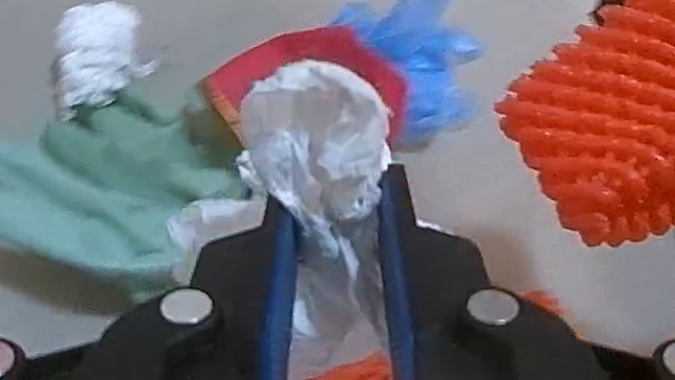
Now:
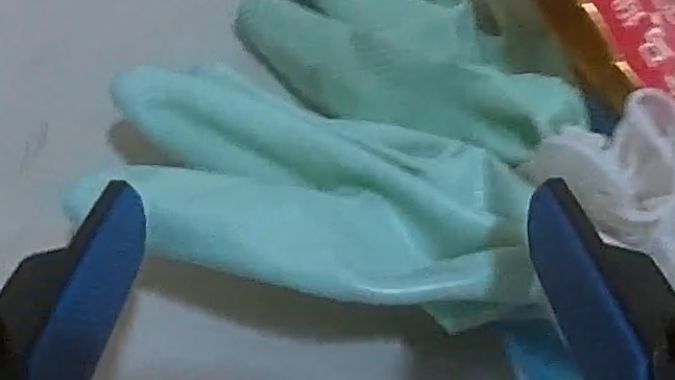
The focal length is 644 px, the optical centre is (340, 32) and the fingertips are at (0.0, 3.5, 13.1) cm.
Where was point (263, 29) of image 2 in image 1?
[55, 142]
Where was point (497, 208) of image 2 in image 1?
[162, 243]
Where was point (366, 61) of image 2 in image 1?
[110, 160]
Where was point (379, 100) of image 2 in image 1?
[116, 181]
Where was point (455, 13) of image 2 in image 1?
[170, 130]
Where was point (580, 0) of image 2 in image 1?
[234, 125]
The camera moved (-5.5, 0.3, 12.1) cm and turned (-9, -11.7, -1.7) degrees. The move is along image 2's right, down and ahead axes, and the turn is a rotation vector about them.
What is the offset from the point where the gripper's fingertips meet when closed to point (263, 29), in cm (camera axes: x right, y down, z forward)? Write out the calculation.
In image 1: (55, 142)
Lens distortion: too large to triangulate
Depth ≈ 20.7 cm
Right of the camera = (x - centre x) · depth / focal length = (263 - 340) · 20.7 / 644 = -2.5 cm
Down from the camera = (y - centre y) · depth / focal length = (29 - 32) · 20.7 / 644 = -0.1 cm
From the fingertips = (right, down, depth) - fingertips = (-2.5, -0.1, 20.7) - (0.0, 3.5, 13.1) = (-2.5, -3.6, 7.6) cm
Between the fingers? no
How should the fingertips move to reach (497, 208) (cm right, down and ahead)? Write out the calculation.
In image 1: (162, 243)
Lens distortion: too large to triangulate
Depth ≈ 13.9 cm
Right of the camera ≈ 3.6 cm
Down from the camera ≈ 4.0 cm
From the fingertips = (right, down, depth) - fingertips = (3.6, 4.0, 13.9) - (0.0, 3.5, 13.1) = (3.6, 0.5, 0.8) cm
Between the fingers? maybe
